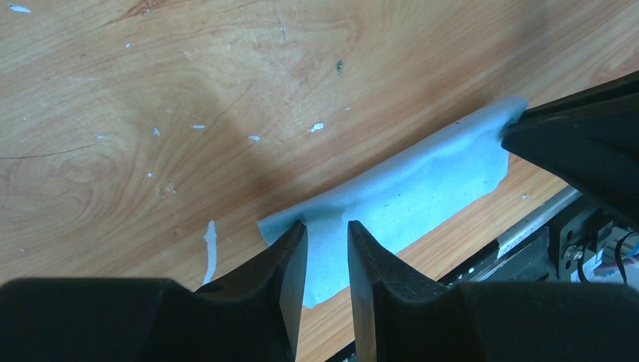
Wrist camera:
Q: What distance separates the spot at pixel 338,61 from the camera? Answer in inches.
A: 5.1 in
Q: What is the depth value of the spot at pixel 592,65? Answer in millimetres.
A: 196 mm
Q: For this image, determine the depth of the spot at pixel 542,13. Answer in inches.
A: 6.5 in
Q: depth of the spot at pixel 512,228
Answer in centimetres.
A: 23.4 cm
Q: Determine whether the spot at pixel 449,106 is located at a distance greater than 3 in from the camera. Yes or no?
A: yes
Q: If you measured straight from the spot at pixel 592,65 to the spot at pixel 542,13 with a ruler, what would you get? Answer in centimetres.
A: 6.3 cm
